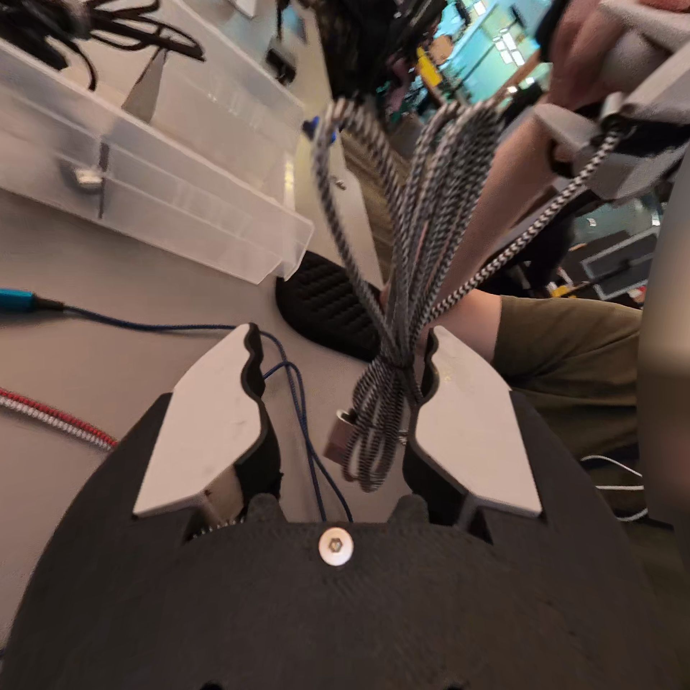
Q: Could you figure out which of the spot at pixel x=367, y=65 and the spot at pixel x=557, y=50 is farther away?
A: the spot at pixel x=367, y=65
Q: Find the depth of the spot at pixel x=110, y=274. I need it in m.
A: 0.217 m
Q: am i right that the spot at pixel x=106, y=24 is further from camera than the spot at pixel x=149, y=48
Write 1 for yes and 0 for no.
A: 0
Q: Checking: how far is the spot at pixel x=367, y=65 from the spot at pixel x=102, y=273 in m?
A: 1.983 m
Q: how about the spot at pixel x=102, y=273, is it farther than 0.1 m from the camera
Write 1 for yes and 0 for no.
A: 1
